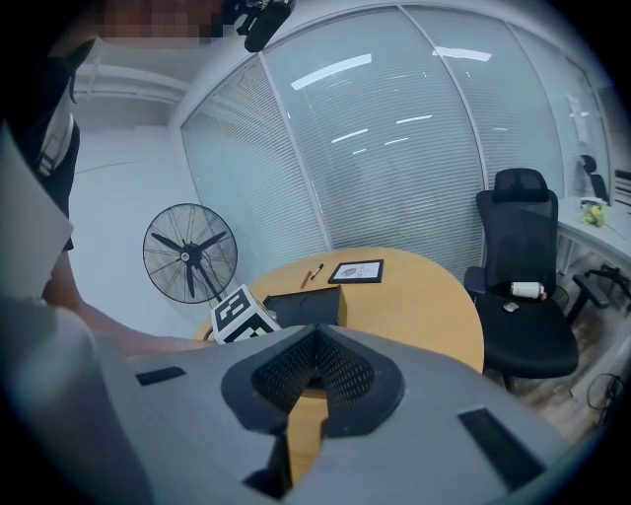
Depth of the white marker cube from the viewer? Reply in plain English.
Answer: In this image, the depth of the white marker cube is roughly 150 millimetres.
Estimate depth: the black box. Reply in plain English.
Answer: From the look of it, the black box is 354 millimetres from the camera.
